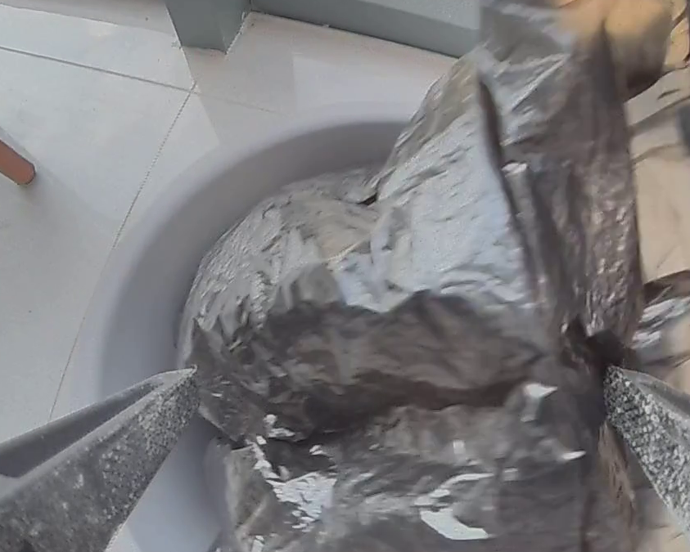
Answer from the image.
Tell me how far into the scene the surface at (228, 160) sits, measured from the camera. Report lengths in centimeters. Write numbers in words.
Answer: fifteen centimetres
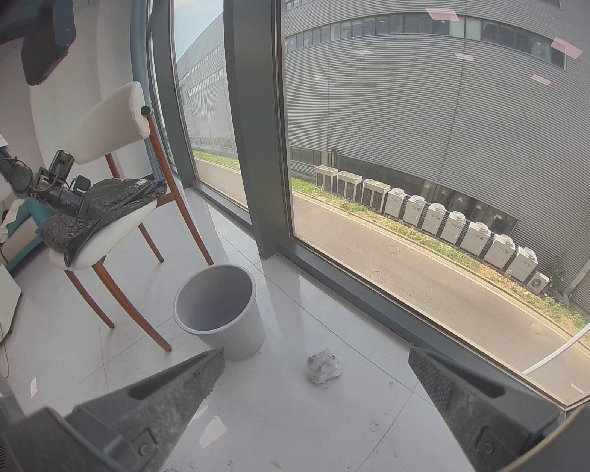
Tell me how far into the scene the surface at (368, 362) sits, measured from the camera. Report lengths in centimeters. Write numbers in words.
Answer: forty-nine centimetres
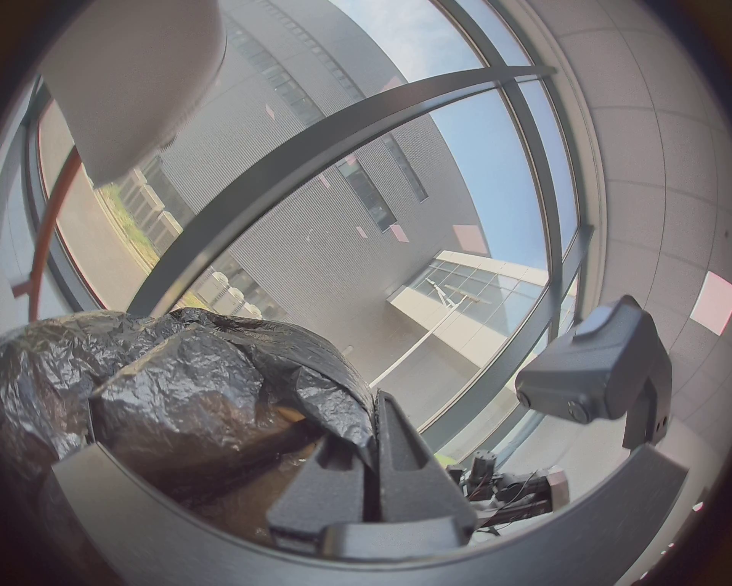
Tell me how far into the scene the surface at (358, 273) sits, measured from the camera. Report lengths in centimeters. Write numbers in words.
Answer: seventy-one centimetres
